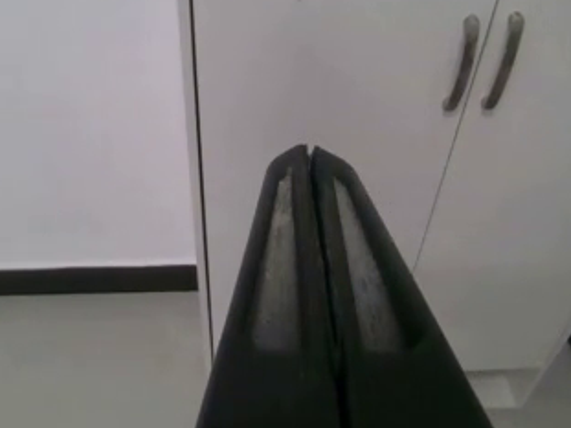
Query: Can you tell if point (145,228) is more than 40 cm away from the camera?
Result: Yes.
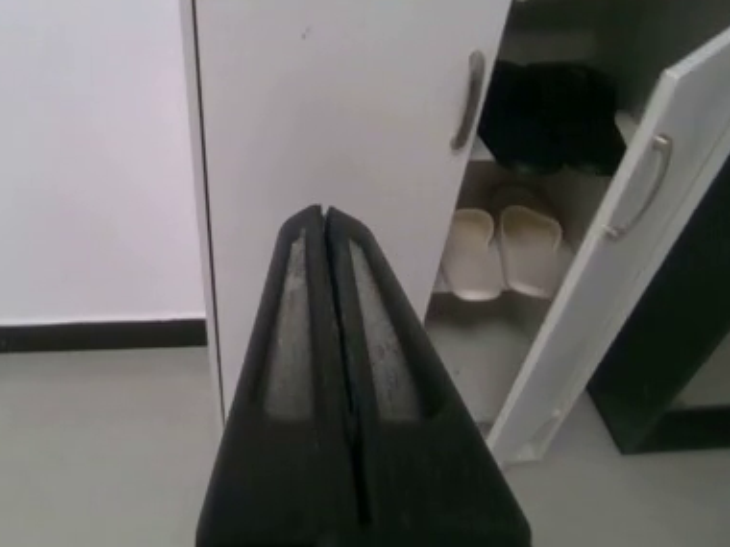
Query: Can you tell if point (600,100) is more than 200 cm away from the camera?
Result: No.
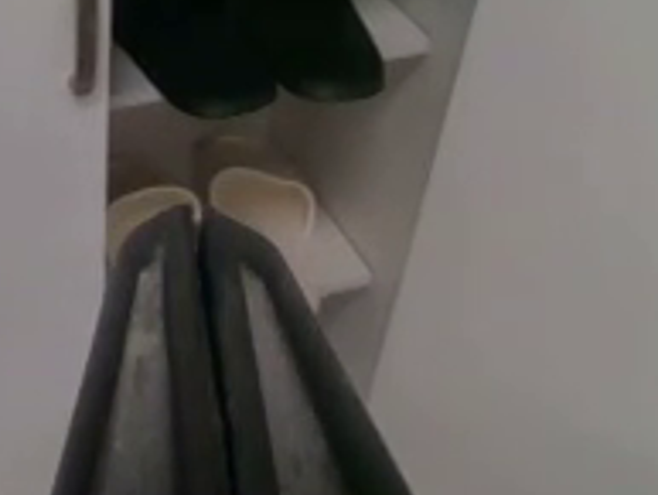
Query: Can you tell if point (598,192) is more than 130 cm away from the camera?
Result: No.
